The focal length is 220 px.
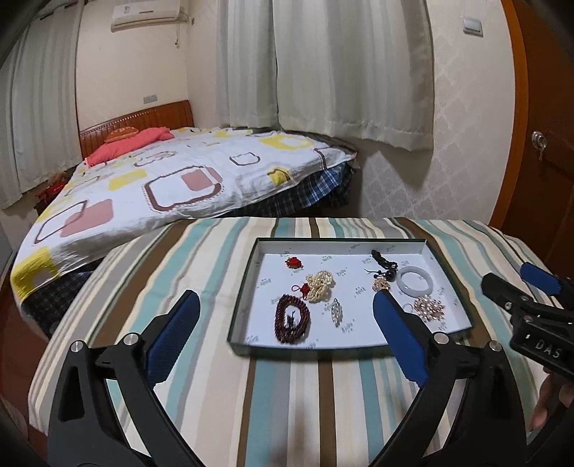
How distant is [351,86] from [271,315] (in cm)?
93.6

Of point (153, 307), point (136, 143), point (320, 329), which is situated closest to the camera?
point (320, 329)

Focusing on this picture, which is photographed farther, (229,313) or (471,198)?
(471,198)

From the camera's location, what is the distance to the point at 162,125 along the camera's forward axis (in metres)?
2.010

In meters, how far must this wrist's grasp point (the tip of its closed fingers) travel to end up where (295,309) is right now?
0.184

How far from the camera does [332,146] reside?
1.010 meters

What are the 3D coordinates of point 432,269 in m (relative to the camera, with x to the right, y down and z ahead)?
(0.265, 0.070, 0.338)

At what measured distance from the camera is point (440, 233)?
439mm

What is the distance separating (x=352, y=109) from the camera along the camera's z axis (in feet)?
2.750

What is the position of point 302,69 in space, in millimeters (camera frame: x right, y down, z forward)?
(76, -803, 879)

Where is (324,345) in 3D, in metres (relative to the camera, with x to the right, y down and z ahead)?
(0.047, 0.142, 0.247)

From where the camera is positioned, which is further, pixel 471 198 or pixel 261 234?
pixel 471 198

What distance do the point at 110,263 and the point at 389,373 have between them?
1.831ft

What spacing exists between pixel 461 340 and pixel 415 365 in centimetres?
27.5

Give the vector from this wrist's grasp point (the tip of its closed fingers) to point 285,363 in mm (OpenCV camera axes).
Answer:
(-2, 121, 99)

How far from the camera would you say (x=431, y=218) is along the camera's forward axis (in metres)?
0.850

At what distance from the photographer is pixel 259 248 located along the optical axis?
1.311 ft

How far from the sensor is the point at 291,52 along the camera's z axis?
2.829 feet

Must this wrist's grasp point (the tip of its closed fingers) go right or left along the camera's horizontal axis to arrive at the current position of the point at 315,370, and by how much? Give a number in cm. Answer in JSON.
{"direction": "right", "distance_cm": 3.3}

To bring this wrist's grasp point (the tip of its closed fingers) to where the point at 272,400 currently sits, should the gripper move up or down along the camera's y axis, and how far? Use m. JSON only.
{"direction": "down", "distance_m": 0.148}

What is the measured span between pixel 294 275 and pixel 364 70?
89.7 centimetres

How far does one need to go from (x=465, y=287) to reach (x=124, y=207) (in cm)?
85.4

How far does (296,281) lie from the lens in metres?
0.345

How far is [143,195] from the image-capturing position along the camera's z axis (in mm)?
586

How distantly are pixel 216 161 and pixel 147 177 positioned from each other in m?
0.282

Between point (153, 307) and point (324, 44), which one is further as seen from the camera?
point (324, 44)

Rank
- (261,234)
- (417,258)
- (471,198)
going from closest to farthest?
1. (417,258)
2. (261,234)
3. (471,198)
